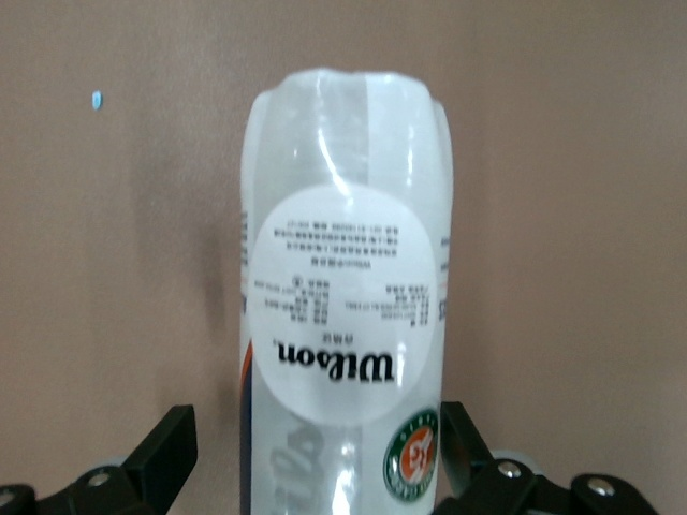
the can seen at <344, 322> left/right from fingers	right: 0.01 m
the can seen at <344, 322> depth	0.12 m
the can seen at <344, 322> up/down from approach axis (gripper frame)	up: 0.05 m
